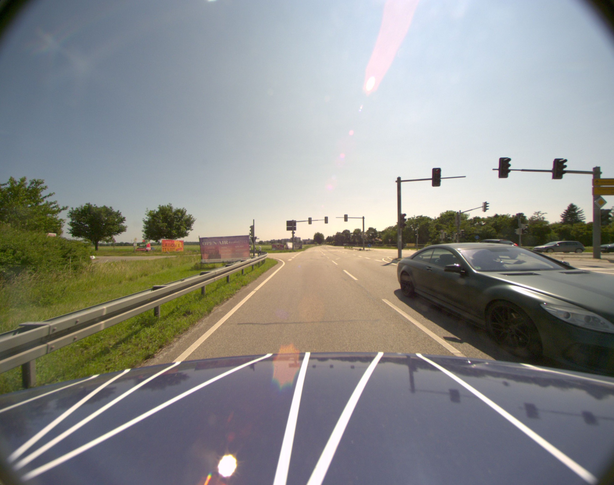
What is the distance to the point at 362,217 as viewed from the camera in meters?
40.3

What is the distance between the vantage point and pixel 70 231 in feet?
174

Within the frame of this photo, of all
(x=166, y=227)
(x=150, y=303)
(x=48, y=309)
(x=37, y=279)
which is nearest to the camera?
(x=150, y=303)

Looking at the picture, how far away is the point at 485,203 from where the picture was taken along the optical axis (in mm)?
29460

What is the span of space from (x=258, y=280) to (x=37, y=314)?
6.36 metres

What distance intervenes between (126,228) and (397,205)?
6991 cm

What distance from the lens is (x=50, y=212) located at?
14.5 m

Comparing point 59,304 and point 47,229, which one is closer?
point 59,304

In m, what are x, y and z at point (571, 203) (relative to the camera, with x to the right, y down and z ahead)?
(86.45, -13.60, 70.95)

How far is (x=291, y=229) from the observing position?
146 feet

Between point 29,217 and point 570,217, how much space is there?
385ft

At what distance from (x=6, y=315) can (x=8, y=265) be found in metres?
4.39

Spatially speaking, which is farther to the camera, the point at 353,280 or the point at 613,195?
the point at 613,195

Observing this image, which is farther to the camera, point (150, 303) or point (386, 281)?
point (386, 281)

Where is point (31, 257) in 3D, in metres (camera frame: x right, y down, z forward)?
(-11.44, 0.50, 8.91)

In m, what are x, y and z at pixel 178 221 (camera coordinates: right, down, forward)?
(-31.09, -5.67, 51.46)

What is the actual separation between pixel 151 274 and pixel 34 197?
33.1 ft

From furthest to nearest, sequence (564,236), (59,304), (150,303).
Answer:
(564,236) → (59,304) → (150,303)

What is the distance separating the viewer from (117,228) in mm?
56094

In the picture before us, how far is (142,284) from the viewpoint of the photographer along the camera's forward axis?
1001cm

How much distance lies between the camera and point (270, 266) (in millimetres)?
14719

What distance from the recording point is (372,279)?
29.6 ft

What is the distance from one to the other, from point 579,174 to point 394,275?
64.2ft
